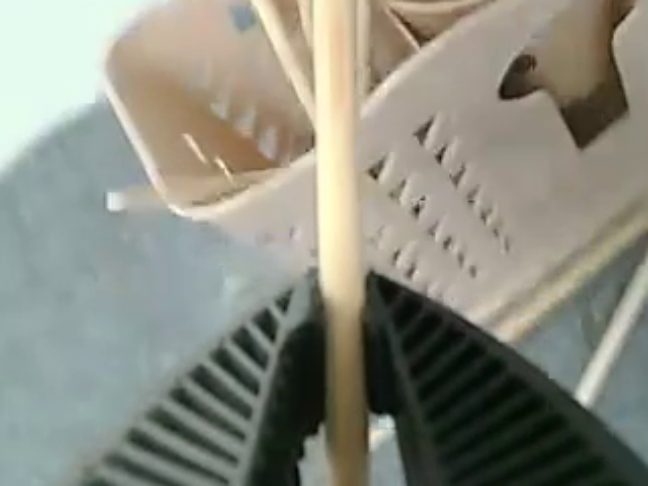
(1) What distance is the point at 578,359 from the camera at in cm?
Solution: The point at 578,359 sits about 33.5 centimetres away.
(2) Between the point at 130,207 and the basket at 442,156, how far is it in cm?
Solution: It comes to 21.1 centimetres.
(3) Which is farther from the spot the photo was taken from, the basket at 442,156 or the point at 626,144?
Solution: I'd go with the point at 626,144.
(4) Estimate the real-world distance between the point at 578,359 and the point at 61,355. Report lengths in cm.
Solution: Estimated: 22.6 centimetres.
